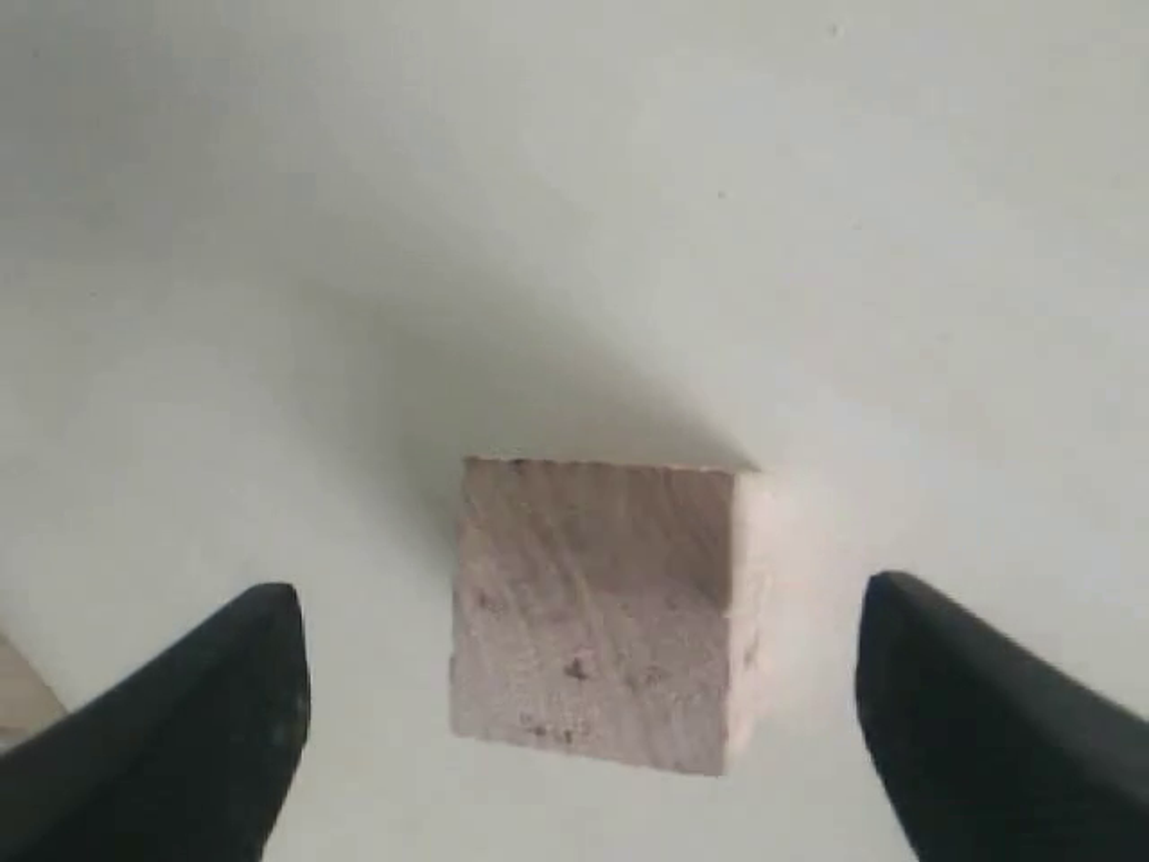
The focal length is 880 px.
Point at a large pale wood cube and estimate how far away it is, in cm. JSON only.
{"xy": [613, 582], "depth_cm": 15.0}
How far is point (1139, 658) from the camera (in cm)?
17.1
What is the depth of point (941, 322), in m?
0.188
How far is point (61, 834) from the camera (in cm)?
6.6
